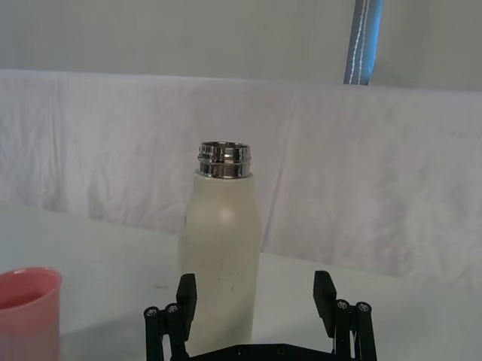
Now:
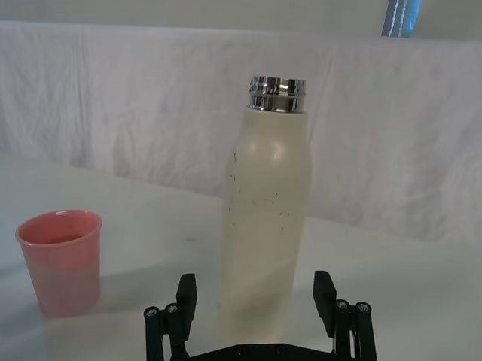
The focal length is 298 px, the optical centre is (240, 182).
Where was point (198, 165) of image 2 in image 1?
[172, 206]
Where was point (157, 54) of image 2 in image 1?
[131, 100]
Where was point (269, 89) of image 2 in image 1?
[215, 158]
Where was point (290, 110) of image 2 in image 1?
[236, 176]
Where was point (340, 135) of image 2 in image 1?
[307, 176]
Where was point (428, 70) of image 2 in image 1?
[382, 115]
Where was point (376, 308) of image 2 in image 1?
hidden
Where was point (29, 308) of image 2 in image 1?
out of view
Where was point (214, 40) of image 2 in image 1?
[185, 87]
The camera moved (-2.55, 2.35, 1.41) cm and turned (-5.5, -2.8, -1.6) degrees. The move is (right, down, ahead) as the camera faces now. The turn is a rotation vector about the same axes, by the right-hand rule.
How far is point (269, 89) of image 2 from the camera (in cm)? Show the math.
Same point in image 1: (215, 158)
Lens distortion: small
Corrected for the turn = (215, 158) rotated by (5.5, 2.8, 1.6) degrees = (230, 129)
Shift in y = 129 - 89 = 40 px
Pixels from centre = 129 - 182 = -53 px
Depth = (focal length * move down - pixels from centre * move ahead) / shift = (298 * 2.35 - (-53) * 1.41) / 40 = (700.3 - (-74.73)) / 40 = 775.03 / 40 = 19.4 cm
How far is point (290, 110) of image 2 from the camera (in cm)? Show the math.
Same point in image 1: (236, 176)
Lens distortion: small
Corrected for the turn = (236, 176) rotated by (5.5, 2.8, 1.6) degrees = (251, 147)
Shift in x = 251 - 290 = -39 px
Pixels from centre = 251 - 240 = 11 px
Depth = (focal length * move right - pixels from centre * move ahead) / shift = (298 * (-2.55) - 11 * 1.41) / (-39) = (-759.9 - 15.51) / (-39) = -775.41 / (-39) = 19.9 cm
